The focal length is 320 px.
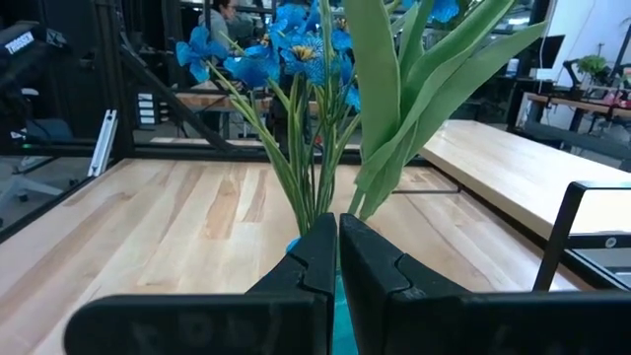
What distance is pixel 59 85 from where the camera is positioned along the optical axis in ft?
8.59

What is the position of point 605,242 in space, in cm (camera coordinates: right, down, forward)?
(19.2, 4.4, 20.8)

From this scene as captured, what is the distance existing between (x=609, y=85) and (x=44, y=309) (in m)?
4.16

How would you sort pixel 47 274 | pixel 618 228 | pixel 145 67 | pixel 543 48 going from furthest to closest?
pixel 543 48 > pixel 145 67 > pixel 47 274 > pixel 618 228

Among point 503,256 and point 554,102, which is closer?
point 503,256

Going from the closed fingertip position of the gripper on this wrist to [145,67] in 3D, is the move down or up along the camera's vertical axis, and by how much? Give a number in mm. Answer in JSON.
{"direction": "up", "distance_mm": 246}

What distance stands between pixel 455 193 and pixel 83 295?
0.62 m

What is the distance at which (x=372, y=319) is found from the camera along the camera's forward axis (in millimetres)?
68

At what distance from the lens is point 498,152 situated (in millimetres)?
394

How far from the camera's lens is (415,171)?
2.477 feet

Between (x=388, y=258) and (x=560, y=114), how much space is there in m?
4.31

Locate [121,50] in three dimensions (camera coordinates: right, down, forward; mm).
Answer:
(-386, -250, 638)

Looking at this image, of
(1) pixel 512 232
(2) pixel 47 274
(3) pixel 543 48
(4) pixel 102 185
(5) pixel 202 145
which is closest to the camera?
(2) pixel 47 274

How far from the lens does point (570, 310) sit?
3.4 centimetres

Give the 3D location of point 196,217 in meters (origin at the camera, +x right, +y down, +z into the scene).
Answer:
(-0.178, 0.064, 0.487)

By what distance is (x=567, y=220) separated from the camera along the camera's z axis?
200 millimetres

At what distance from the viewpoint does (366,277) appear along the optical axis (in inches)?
2.73

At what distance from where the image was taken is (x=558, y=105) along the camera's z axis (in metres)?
3.20

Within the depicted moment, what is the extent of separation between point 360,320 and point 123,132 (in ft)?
2.46

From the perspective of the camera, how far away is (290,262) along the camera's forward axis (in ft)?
0.23

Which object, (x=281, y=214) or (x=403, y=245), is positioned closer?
(x=403, y=245)

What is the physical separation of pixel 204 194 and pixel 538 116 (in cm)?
402.8

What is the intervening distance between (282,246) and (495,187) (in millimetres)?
268

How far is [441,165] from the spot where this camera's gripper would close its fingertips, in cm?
27.8

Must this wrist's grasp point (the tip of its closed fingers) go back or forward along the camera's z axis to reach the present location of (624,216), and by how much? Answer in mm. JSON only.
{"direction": "forward", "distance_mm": 110}

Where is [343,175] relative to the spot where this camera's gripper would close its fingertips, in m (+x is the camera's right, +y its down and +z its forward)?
(0.055, -0.019, 0.596)

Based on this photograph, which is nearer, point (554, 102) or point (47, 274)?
point (47, 274)
